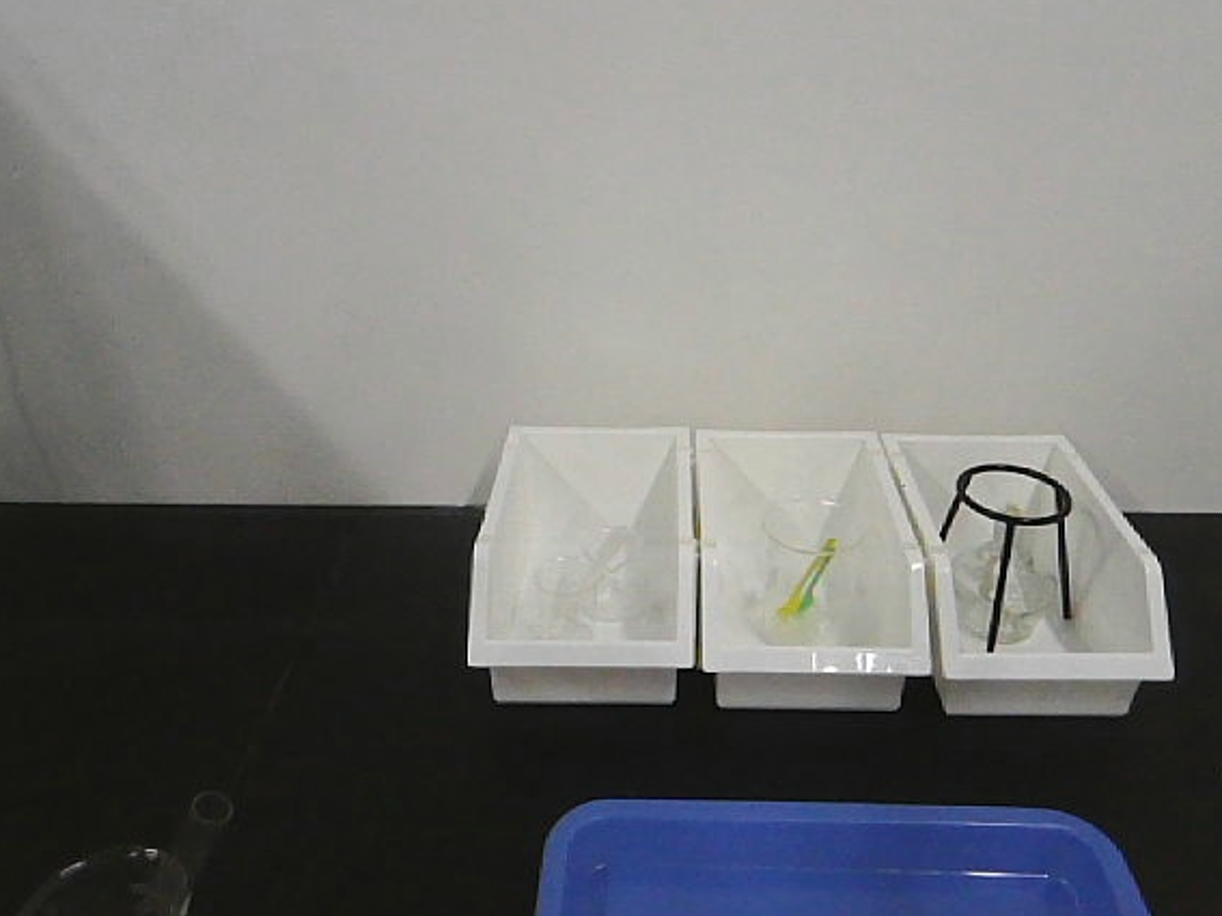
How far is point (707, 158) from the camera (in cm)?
86.8
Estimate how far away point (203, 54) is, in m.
0.841
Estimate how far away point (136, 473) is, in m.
0.997
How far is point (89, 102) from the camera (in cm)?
85.3
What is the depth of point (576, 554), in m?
0.928
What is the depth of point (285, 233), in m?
0.900
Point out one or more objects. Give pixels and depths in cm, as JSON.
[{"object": "green plastic spatula", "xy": [804, 595], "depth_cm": 83.3}, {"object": "black wire tripod stand", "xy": [960, 501], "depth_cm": 89.4}, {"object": "small beaker in middle bin", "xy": [794, 531], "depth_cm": 90.5}]
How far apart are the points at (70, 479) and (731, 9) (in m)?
0.738
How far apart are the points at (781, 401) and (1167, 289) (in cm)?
34.3
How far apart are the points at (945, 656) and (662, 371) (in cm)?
35.8
